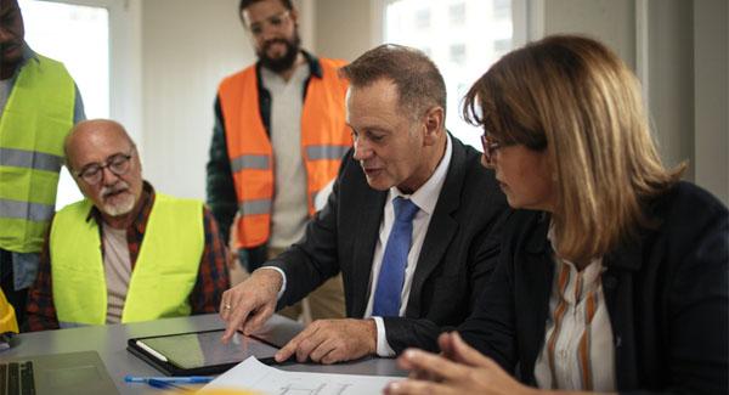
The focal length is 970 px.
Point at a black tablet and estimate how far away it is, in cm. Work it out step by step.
Location: (199, 351)
Edge pixels: (126, 349), (277, 350)
Size in pixels = √((277 − 126)² + (350 − 349)²) = 151 px
Physical size ≈ 24.3 cm
Distance from the camera = focal length × physical size ÷ size in pixels = 970 × 24.3 ÷ 151 = 156.1 cm
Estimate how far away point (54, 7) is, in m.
2.490
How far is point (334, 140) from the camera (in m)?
2.786
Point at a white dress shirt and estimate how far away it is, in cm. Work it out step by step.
Location: (416, 242)
Edge pixels: (377, 354), (447, 135)
Size in pixels = √((447 − 377)² + (354 − 135)²) = 230 px
Physical size ≈ 42.4 cm
Distance from the camera = focal length × physical size ÷ size in pixels = 970 × 42.4 ÷ 230 = 178.8 cm
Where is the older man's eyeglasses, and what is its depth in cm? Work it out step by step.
Location: (112, 164)
Edge pixels: (82, 178), (130, 158)
Size in pixels = √((130 − 82)² + (178 − 158)²) = 52 px
Physical size ≈ 12.1 cm
Distance from the camera = focal length × physical size ÷ size in pixels = 970 × 12.1 ÷ 52 = 225.7 cm
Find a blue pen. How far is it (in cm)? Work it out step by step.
Location: (169, 379)
Edge pixels: (124, 378), (213, 378)
Size in pixels = 213 − 124 = 89 px
Physical size ≈ 13.1 cm
Distance from the camera = focal length × physical size ÷ size in pixels = 970 × 13.1 ÷ 89 = 142.8 cm
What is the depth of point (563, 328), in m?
1.376
